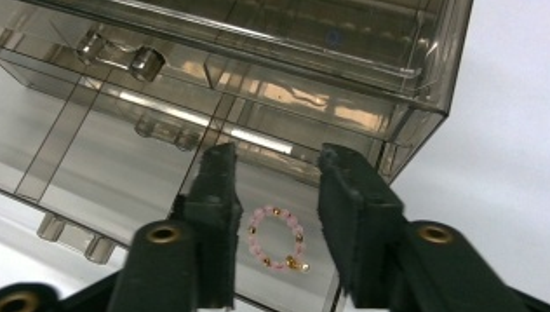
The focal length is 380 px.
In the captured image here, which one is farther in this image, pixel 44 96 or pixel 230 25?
pixel 44 96

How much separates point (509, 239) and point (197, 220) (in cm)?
18.3

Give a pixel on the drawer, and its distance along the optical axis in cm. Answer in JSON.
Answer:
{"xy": [9, 126], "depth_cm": 22.9}

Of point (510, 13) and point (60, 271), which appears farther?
point (510, 13)

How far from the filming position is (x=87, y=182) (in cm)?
21.4

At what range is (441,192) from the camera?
208 mm

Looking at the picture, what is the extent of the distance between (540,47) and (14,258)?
1.086 feet

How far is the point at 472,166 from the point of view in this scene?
0.213m

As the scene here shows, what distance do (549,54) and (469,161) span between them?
9.0cm

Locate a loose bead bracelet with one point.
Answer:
(277, 237)

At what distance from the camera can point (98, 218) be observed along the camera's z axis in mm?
205

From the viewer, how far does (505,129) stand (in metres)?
0.221

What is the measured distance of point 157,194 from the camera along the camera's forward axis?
0.211 meters

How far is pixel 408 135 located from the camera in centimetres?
12.7

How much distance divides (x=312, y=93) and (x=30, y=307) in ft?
0.319

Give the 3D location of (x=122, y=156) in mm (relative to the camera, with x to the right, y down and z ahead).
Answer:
(-91, 0, 220)

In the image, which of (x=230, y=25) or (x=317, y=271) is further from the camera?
(x=317, y=271)

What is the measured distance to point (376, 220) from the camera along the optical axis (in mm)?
72

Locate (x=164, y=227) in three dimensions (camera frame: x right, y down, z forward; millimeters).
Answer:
(-21, 14, 72)
